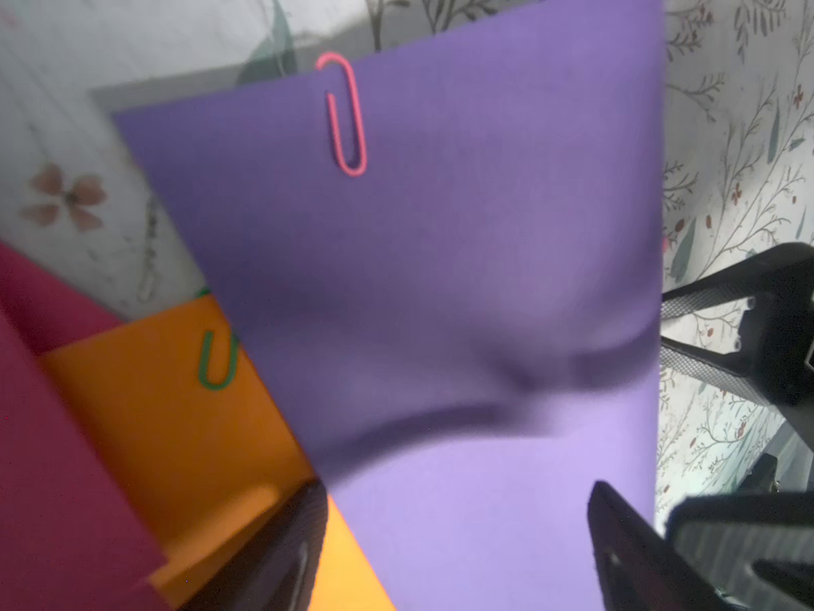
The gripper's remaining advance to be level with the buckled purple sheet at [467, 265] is 3.0 centimetres.
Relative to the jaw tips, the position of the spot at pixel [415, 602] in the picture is lower.
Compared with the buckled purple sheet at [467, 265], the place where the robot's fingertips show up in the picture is lower.
